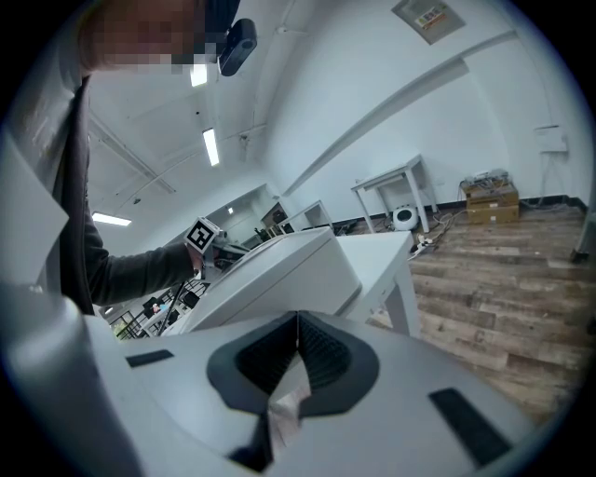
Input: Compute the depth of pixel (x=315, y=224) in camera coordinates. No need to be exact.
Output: Somewhere near 4.1 m.
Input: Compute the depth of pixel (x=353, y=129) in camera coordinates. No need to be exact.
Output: Somewhere near 1.6 m.
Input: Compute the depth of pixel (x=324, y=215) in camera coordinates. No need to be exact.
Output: Somewhere near 3.4 m.
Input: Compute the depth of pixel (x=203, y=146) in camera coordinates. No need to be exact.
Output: Somewhere near 2.6 m.
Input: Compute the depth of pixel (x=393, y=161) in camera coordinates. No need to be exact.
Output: Somewhere near 1.5 m.
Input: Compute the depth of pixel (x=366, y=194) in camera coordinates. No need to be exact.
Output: Somewhere near 2.1 m.
